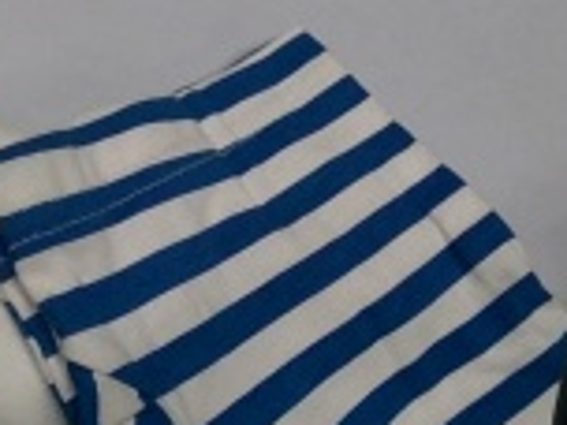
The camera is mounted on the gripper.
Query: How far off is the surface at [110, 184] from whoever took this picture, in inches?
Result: Somewhere near 7.0 inches.
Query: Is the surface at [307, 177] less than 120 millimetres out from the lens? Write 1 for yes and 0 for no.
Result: 0
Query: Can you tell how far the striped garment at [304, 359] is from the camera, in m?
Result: Its depth is about 0.196 metres.
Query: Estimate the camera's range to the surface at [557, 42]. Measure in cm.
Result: It's 34.5 centimetres away.
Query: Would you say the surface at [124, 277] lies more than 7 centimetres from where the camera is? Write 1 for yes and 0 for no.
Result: 1
